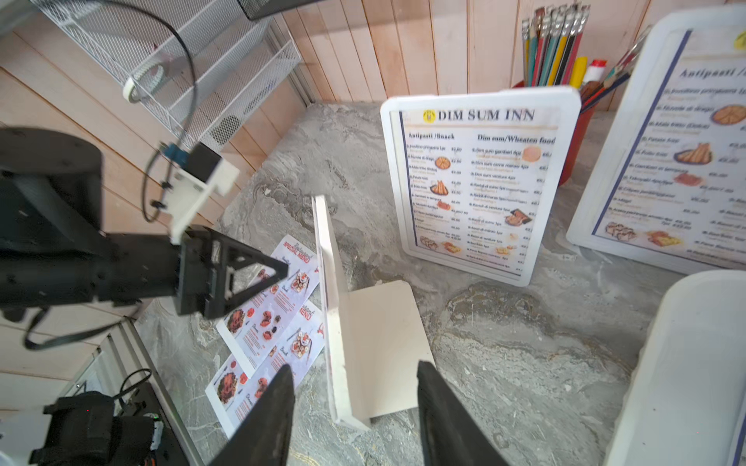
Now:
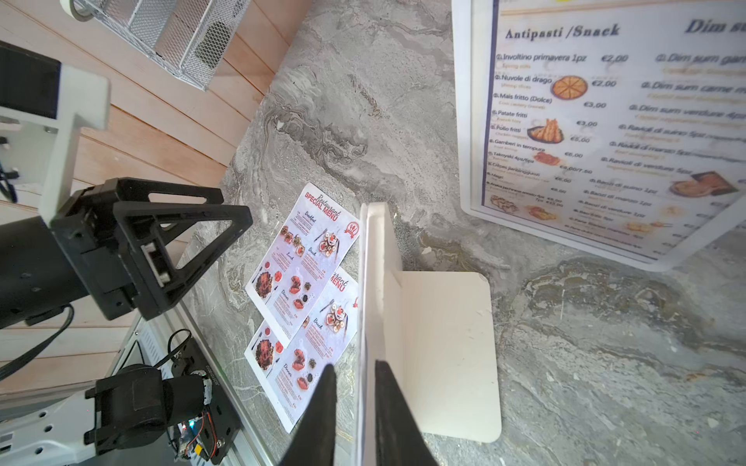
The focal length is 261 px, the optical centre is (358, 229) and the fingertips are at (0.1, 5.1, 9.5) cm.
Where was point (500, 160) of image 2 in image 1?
[420, 208]
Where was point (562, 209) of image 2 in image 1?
[461, 242]
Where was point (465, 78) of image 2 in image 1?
[393, 157]
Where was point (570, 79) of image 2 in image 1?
[442, 158]
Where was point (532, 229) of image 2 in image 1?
[449, 262]
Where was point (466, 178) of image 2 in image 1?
[403, 224]
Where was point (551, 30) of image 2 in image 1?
[427, 134]
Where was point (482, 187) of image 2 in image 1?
[413, 230]
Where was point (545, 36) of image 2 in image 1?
[426, 137]
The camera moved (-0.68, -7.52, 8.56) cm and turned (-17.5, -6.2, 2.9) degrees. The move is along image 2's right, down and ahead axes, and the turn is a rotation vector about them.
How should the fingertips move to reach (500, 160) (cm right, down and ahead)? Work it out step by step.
Match in image 1: (420, 208)
Lens distortion: small
Corrected for the turn = (420, 208) rotated by (17.5, 6.2, -2.9) degrees = (454, 116)
Disparity in x = 454 - 500 = -46 px
Pixels from centre = 454 - 358 = 96 px
Depth = (focal length × move right - pixels from centre × move ahead) / disparity = (261 × (-0.68) - 96 × 8.56) / (-46) = (-177.48 - 821.76) / (-46) = -999.24 / (-46) = 21.7 cm
Right of the camera ≈ 11.9 cm
Down from the camera ≈ -5.4 cm
From the fingertips = (right, down, depth) - fingertips = (11.9, -5.4, 21.7) - (0.1, 5.1, 9.5) = (11.8, -10.5, 12.2) cm
Between the fingers? no
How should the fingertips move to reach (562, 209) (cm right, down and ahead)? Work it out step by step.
Match in image 1: (461, 242)
Lens distortion: small
Corrected for the turn = (461, 242) rotated by (17.5, 6.2, -2.9) degrees = (498, 153)
Disparity in x = 498 - 562 = -64 px
Pixels from centre = 498 - 358 = 140 px
Depth = (focal length × move right - pixels from centre × move ahead) / disparity = (261 × (-0.68) - 140 × 8.56) / (-64) = (-177.48 - 1198.4) / (-64) = -1375.88 / (-64) = 21.5 cm
Right of the camera = (x - centre x) × depth / focal length = (562 - 358) × 21.5 / 261 = 16.8 cm
Down from the camera = (y - centre y) × depth / focal length = (209 - 229) × 21.5 / 261 = -1.6 cm
From the fingertips = (right, down, depth) - fingertips = (16.8, -1.6, 21.5) - (0.1, 5.1, 9.5) = (16.7, -6.7, 12.0) cm
Between the fingers? no
